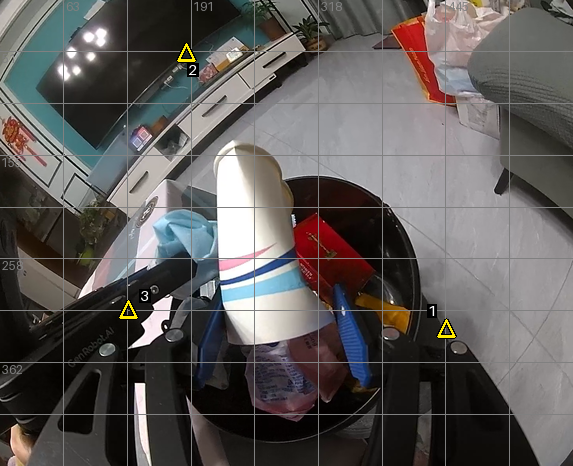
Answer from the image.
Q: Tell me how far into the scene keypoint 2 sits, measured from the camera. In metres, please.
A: I'd say 1.420 meters.
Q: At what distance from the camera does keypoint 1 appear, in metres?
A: It's 0.406 meters away.
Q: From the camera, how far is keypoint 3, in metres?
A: I'd estimate 0.084 meters.
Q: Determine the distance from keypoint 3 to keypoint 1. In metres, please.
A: Approximately 0.549 meters.
